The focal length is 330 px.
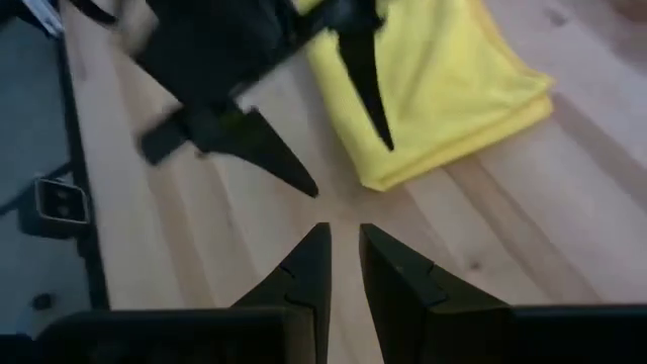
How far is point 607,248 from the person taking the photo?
0.198m

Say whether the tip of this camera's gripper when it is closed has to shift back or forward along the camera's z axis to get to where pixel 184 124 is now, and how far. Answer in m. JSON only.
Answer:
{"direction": "forward", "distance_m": 0.066}

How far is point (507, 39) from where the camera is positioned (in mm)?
259

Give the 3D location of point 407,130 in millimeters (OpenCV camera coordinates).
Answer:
(65, -38, 248)

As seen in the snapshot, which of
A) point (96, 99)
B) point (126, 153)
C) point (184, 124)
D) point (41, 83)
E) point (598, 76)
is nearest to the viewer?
point (184, 124)

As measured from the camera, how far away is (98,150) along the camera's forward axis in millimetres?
364

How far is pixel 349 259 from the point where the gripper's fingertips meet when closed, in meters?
0.139

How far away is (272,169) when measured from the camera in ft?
0.669

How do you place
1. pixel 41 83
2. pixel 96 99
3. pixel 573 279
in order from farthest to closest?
1. pixel 41 83
2. pixel 96 99
3. pixel 573 279

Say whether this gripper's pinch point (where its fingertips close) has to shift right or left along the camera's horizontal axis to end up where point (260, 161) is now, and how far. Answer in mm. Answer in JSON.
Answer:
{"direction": "left", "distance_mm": 47}

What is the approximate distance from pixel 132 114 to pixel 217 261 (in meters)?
0.207

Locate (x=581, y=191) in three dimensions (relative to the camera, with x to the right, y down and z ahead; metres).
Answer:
(0.169, 0.006, 0.211)

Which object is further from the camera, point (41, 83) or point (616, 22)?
point (41, 83)

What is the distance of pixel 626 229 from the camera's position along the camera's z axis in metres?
0.198

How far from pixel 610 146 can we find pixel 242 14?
0.792ft

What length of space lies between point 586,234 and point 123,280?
0.361 m

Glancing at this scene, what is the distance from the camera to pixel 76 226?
30.7 cm

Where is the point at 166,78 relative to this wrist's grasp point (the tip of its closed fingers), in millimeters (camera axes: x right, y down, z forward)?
(-74, -61, 26)

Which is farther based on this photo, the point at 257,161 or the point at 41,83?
the point at 41,83

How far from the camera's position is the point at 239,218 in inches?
11.09

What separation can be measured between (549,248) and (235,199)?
0.236 m

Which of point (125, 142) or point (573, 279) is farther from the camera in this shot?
point (125, 142)

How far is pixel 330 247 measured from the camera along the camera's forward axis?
0.277 feet

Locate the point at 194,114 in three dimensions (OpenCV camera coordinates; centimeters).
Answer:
(-6.5, -3.5, 17.1)

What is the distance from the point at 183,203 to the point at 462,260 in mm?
239

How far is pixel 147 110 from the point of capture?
1.182ft

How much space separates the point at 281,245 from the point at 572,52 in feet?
0.860
